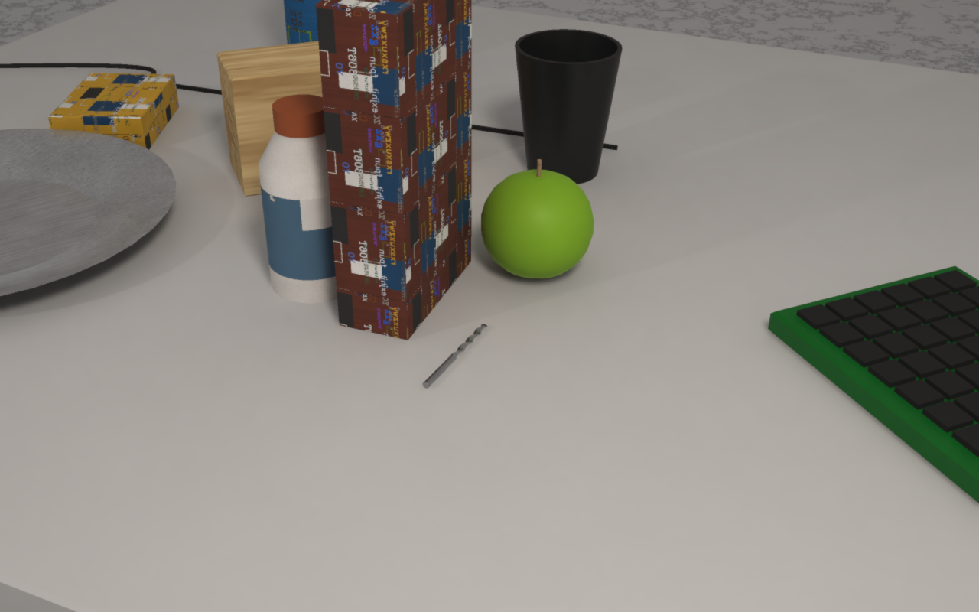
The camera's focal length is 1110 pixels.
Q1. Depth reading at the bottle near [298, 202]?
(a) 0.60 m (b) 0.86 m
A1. a

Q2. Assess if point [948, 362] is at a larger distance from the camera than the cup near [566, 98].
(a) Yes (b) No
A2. b

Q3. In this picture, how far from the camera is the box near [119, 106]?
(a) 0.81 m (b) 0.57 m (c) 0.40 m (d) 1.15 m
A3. a

